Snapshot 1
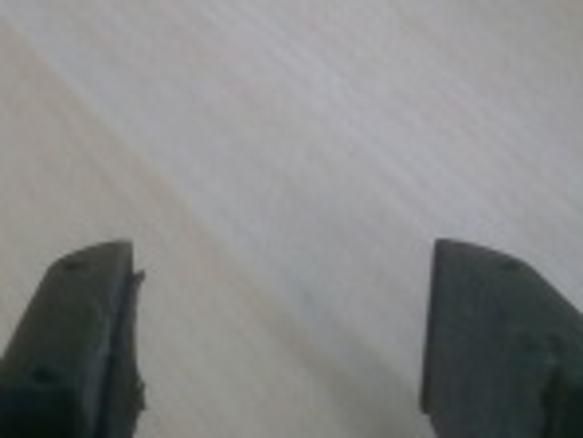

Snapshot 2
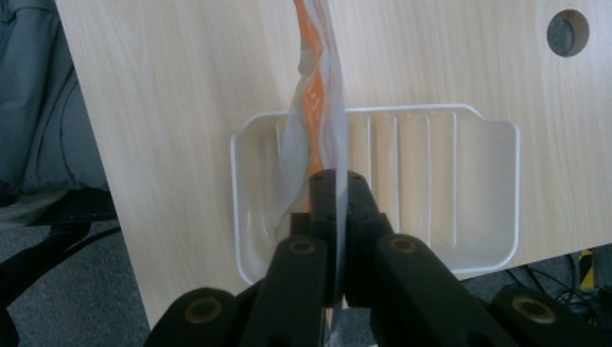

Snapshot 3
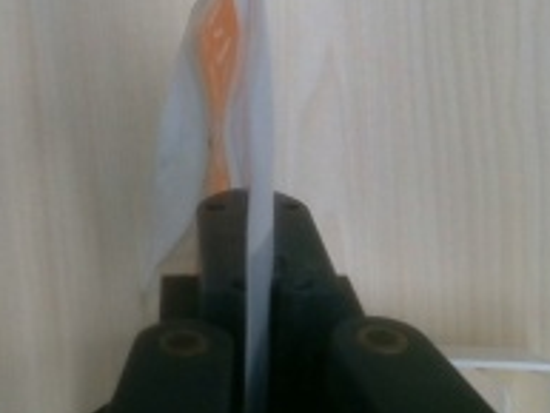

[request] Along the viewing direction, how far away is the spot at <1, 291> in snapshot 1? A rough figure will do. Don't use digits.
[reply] six inches
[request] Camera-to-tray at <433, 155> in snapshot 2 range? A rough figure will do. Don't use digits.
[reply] thirteen inches
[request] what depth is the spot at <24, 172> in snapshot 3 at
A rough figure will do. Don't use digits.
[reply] twelve inches
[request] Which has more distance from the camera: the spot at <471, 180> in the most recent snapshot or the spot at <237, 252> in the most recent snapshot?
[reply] the spot at <471, 180> in the most recent snapshot
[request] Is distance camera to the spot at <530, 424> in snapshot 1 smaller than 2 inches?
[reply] nope
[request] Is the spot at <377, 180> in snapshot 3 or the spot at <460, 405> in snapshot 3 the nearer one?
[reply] the spot at <460, 405> in snapshot 3
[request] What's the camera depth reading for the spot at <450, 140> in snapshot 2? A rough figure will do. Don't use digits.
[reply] twelve inches
